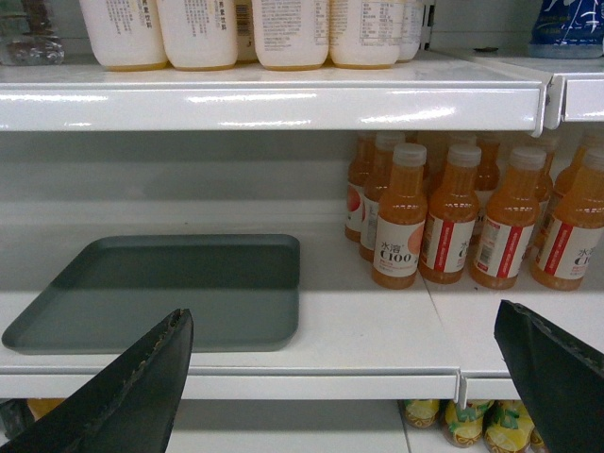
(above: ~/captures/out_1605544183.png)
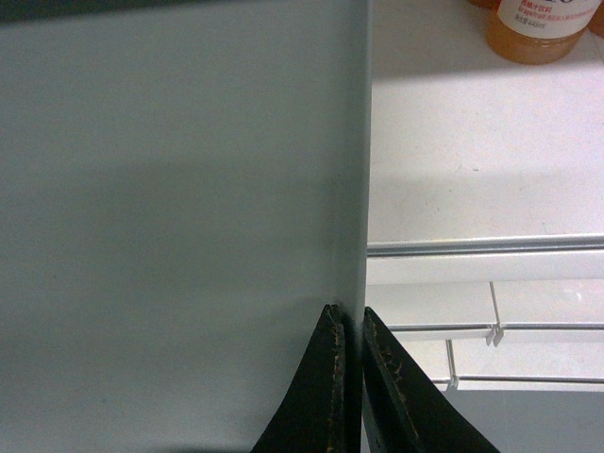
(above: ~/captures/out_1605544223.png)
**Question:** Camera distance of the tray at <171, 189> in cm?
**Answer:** The camera is separated from the tray at <171, 189> by 12.6cm.

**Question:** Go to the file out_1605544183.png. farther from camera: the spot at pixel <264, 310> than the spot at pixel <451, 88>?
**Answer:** Yep.

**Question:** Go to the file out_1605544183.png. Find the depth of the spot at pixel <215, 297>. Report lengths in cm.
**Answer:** The camera's distance to the spot at pixel <215, 297> comes out to 50.6cm.

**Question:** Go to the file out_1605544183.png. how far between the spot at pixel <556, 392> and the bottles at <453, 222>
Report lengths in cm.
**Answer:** As the crow flies, the spot at pixel <556, 392> to the bottles at <453, 222> is 43.7cm.

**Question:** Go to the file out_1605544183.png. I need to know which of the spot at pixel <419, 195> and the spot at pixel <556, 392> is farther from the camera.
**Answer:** Of the spot at pixel <419, 195> and the spot at pixel <556, 392>, the one farther from the camera is the spot at pixel <419, 195>.

